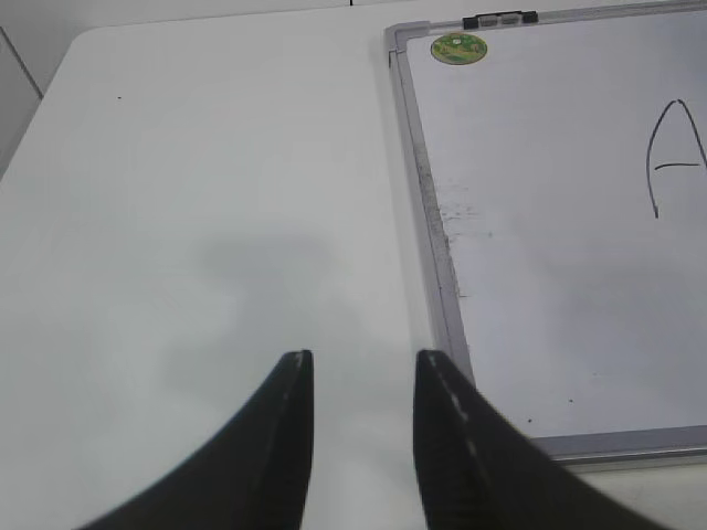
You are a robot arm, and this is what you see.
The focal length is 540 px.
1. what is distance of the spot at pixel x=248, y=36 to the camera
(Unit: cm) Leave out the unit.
59.1
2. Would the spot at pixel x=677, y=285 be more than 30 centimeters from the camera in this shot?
yes
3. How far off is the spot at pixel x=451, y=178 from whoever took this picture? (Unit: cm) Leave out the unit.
42.8
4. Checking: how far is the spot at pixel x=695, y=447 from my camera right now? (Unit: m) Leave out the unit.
0.293
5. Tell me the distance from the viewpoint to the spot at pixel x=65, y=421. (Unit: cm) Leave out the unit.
33.1
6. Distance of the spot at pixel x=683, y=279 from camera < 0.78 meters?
yes
